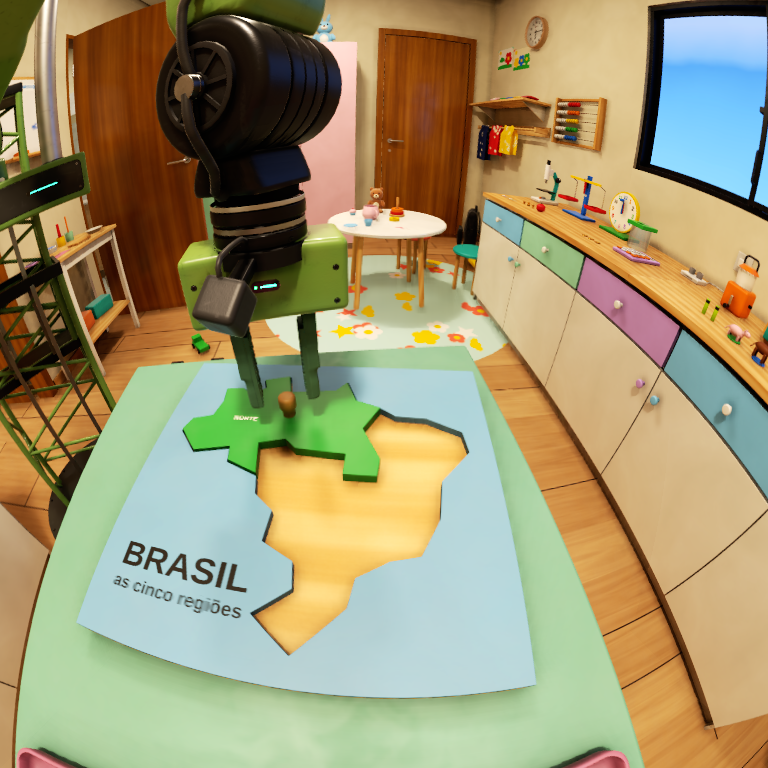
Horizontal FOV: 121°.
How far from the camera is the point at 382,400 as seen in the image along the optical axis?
1.155ft

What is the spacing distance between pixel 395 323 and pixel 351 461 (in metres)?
1.848

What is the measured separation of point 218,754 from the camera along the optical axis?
121 mm

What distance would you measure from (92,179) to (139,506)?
8.377ft

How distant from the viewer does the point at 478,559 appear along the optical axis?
225mm

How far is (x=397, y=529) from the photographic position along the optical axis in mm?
253

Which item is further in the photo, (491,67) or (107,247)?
(491,67)

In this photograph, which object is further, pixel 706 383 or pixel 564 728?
pixel 706 383

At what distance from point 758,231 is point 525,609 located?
161.5 cm

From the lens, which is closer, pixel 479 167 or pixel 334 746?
pixel 334 746

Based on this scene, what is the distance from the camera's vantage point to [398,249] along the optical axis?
267.5cm

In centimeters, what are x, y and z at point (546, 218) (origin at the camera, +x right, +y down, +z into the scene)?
(75.5, -76.9, 146.0)

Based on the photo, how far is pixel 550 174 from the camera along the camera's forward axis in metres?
1.759

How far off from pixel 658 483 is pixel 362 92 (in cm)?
358.8

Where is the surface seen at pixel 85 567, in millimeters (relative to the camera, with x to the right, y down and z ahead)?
(-248, 152, 203)

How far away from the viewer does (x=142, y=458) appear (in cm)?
30.1

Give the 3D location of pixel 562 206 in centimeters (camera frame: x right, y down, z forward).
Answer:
(110.3, -109.7, 188.4)

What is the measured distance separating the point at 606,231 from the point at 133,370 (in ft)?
8.409

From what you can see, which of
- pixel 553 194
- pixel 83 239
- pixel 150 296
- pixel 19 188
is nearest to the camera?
pixel 19 188

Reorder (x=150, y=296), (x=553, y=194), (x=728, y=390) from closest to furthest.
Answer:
(x=728, y=390) → (x=553, y=194) → (x=150, y=296)

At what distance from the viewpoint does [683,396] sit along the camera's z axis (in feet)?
2.538

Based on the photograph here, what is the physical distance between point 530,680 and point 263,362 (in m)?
0.416

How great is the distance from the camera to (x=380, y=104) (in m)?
2.662
